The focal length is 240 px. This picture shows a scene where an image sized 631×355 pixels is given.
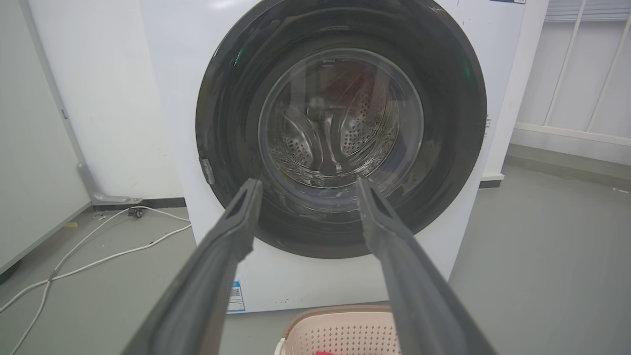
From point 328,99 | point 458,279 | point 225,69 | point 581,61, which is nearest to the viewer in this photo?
point 225,69

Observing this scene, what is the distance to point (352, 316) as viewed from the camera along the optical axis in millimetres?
500

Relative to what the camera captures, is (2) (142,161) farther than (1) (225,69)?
Yes

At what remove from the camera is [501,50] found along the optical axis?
398 millimetres

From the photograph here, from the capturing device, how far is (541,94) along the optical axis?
1.47 m

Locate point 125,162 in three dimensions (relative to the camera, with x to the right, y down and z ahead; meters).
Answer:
(-0.802, -0.034, 1.016)

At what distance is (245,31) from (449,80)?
12.71 inches

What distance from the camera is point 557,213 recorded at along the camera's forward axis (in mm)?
1013

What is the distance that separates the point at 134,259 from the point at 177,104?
29.08 inches

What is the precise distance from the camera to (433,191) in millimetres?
468

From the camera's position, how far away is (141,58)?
0.85m

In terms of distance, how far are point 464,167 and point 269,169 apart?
36.8 cm

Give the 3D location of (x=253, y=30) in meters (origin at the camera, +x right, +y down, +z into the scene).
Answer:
(-0.086, -0.198, 0.339)

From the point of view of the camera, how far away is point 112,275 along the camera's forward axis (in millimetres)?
775

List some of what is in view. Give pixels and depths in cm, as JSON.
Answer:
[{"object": "door", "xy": [443, 123], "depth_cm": 42.2}]

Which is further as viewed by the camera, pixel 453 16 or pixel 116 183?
pixel 116 183

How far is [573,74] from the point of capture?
4.377ft

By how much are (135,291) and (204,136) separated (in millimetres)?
648
